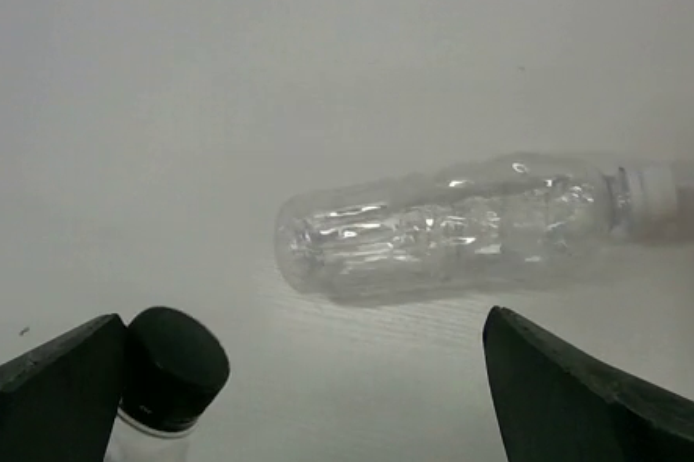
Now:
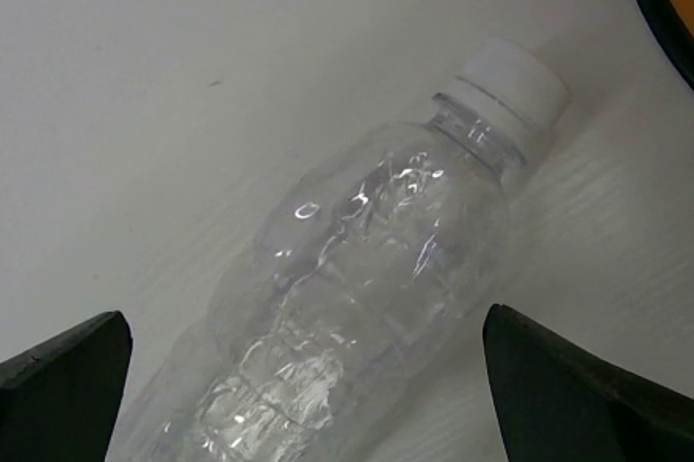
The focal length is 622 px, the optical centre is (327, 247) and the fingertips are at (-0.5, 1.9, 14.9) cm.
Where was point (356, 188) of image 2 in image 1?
[550, 177]
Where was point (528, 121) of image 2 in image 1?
[649, 212]
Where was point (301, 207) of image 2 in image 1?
[518, 164]
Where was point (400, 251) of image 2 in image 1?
[543, 218]
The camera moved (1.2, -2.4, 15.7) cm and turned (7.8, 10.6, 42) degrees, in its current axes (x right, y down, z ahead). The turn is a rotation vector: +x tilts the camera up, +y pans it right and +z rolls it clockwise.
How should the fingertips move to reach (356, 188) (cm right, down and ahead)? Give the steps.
Same point in image 1: (550, 177)
Lens distortion: small, but the shift is too small to rely on once the turn is undone
Depth ≈ 16.5 cm
Right of the camera = (x − centre x) × depth / focal length = (356 − 327) × 16.5 / 622 = 0.8 cm
Down from the camera = (y − centre y) × depth / focal length = (188 − 247) × 16.5 / 622 = -1.6 cm
From the fingertips = (right, down, depth) − fingertips = (0.8, -1.6, 16.5) − (-0.5, 1.9, 14.9) = (1.3, -3.5, 1.6) cm
Between the fingers? no
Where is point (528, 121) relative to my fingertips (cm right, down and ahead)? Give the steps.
Same point in image 1: (649, 212)
Lens distortion: small
With the camera's turn undone = (649, 212) rotated by (-7.8, -10.6, -42) degrees = (452, 138)
Parallax in x = 452 − 528 = -76 px
Pixels from centre = 452 − 327 = 125 px
Depth = (focal length × move right − pixels from centre × move ahead) / parallax = (622 × 1.2 − 125 × 15.7) / (-76) = (746.4 − 1962.5) / (-76) = -1216.1 / (-76) = 16.0 cm
Right of the camera = (x − centre x) × depth / focal length = (528 − 327) × 16.0 / 622 = 5.2 cm
Down from the camera = (y − centre y) × depth / focal length = (121 − 247) × 16.0 / 622 = -3.2 cm
From the fingertips = (right, down, depth) − fingertips = (5.2, -3.2, 16.0) − (-0.5, 1.9, 14.9) = (5.7, -5.1, 1.1) cm
Between the fingers? no
